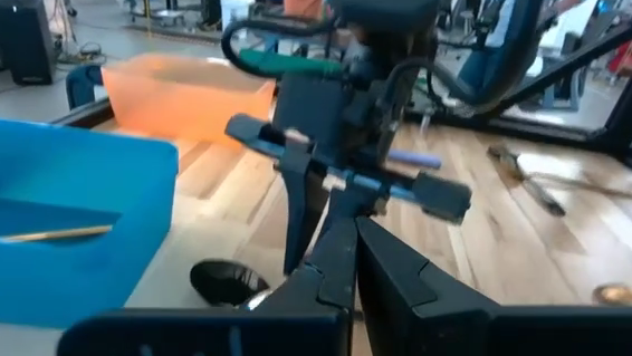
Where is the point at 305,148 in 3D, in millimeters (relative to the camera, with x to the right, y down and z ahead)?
(-7, -21, 259)

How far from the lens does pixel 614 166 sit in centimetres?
53.5

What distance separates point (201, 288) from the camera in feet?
0.769

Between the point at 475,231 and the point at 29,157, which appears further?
the point at 475,231

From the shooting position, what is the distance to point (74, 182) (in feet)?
0.954

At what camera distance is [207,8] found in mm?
4839

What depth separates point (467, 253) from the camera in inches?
12.21

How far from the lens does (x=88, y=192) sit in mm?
293

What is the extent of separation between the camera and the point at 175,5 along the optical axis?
502.4 centimetres

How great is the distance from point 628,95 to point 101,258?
2.301 feet

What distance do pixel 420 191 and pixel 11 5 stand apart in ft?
11.956

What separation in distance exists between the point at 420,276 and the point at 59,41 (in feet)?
14.634

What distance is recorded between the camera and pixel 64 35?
11.892 ft

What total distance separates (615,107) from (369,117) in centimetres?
56.8

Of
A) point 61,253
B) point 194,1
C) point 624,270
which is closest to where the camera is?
point 61,253

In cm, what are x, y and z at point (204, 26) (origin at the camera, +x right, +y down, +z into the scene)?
(-152.5, -208.8, 495.4)

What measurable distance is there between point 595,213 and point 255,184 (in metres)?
0.383

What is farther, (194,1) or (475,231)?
(194,1)

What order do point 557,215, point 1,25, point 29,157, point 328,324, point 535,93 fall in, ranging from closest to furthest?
point 328,324
point 29,157
point 557,215
point 535,93
point 1,25

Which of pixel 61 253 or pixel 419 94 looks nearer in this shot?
pixel 61 253

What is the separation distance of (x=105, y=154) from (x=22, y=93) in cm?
317.0

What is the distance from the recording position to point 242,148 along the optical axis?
0.431m

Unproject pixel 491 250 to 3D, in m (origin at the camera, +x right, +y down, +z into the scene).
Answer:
(0.157, 0.065, 0.319)
